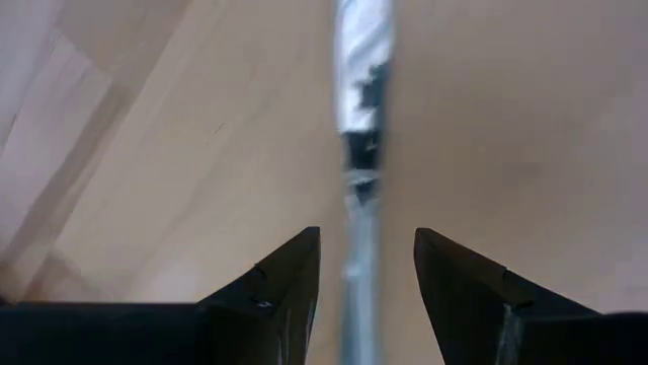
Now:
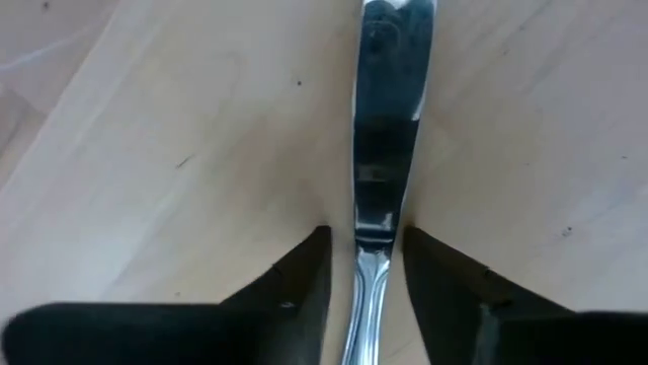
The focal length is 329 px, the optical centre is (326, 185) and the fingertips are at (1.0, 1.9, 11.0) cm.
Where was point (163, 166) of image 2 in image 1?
[206, 136]
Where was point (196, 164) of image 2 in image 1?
[227, 133]
